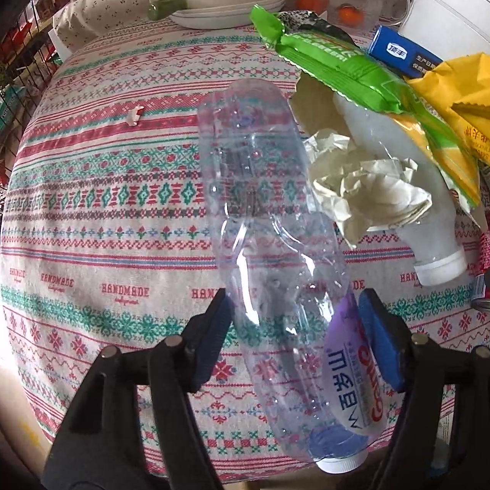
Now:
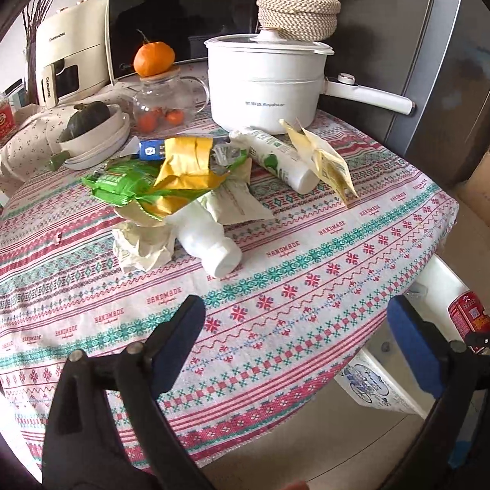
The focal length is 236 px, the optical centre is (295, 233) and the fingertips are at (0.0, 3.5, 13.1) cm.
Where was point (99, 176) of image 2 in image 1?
[293, 30]
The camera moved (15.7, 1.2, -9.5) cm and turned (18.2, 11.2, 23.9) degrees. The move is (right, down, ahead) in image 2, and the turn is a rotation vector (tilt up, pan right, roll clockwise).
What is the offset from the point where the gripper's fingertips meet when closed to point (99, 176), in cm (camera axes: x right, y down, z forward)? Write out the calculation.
Same point in image 1: (293, 30)
Lens distortion: too large to triangulate
Depth ≈ 18.2 cm
Right of the camera ≈ -20.9 cm
Down from the camera ≈ -6.1 cm
Offset = (right, down, depth) − fingertips = (-20.9, -6.1, 18.2) − (0.0, 3.5, 13.1) = (-20.9, -9.6, 5.1) cm
Would the fingertips close on that exact spot? no
